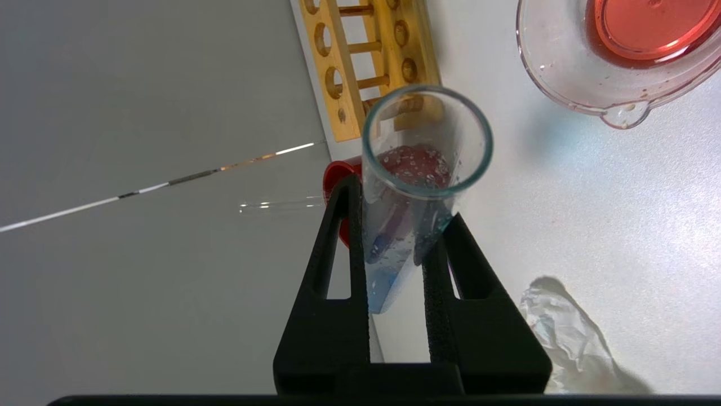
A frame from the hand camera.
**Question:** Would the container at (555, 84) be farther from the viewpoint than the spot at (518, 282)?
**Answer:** nope

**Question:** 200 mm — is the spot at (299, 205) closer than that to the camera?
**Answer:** nope

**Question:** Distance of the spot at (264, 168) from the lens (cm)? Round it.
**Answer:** roughly 45 cm

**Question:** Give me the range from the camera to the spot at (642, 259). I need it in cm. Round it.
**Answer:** roughly 21 cm

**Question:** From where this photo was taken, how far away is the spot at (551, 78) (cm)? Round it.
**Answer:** roughly 22 cm

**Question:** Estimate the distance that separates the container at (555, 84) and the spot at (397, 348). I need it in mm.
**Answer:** roughly 419 mm

